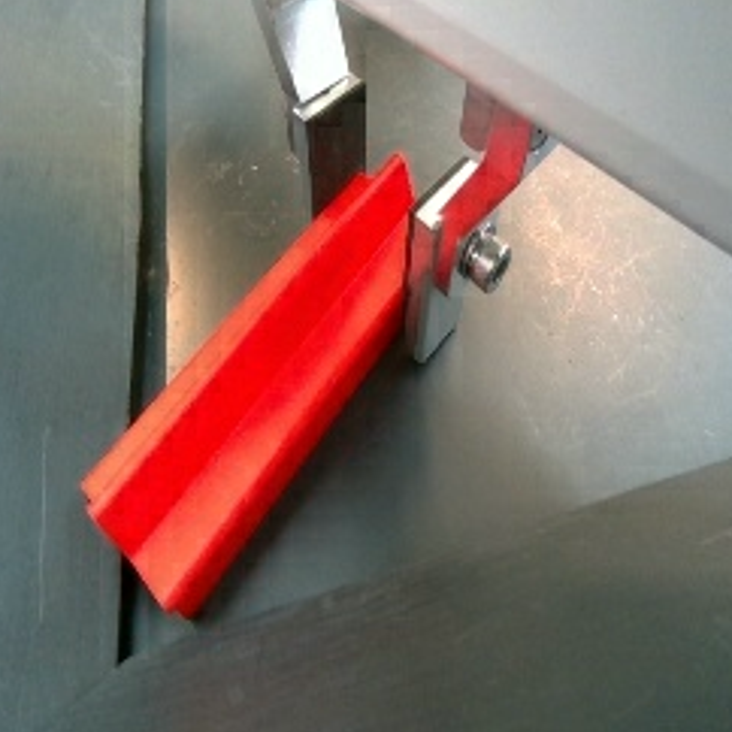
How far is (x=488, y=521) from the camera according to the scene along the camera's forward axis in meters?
0.120

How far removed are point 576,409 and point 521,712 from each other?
8.1cm

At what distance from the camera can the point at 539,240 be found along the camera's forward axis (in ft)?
0.526

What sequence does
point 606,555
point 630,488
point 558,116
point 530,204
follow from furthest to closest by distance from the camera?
point 530,204 > point 630,488 > point 606,555 > point 558,116

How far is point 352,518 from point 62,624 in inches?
2.61

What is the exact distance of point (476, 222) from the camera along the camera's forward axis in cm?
12.3

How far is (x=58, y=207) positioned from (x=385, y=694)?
13.9 cm

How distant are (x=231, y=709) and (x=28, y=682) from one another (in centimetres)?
4.3

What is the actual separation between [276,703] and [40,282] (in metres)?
0.106

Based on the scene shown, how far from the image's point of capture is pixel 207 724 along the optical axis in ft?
0.256

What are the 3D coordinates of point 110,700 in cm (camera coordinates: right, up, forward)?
(-5.0, -4.9, 9.0)

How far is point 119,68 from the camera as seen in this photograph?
19.1 centimetres

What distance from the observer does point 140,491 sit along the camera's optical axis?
10.7 cm

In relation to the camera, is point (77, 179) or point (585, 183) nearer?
point (77, 179)

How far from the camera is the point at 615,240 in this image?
0.520 ft

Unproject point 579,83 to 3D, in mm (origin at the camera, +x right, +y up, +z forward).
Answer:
(29, 29, 64)

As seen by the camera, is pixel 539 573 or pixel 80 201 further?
pixel 80 201

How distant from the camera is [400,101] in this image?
0.199 meters

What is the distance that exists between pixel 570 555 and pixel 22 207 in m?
0.157

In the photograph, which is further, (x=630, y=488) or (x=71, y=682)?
(x=630, y=488)

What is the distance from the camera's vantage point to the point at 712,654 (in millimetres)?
66

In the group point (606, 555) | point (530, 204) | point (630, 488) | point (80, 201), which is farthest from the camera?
point (530, 204)

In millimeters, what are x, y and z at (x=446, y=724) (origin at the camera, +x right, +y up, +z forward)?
(11, -38, 66)
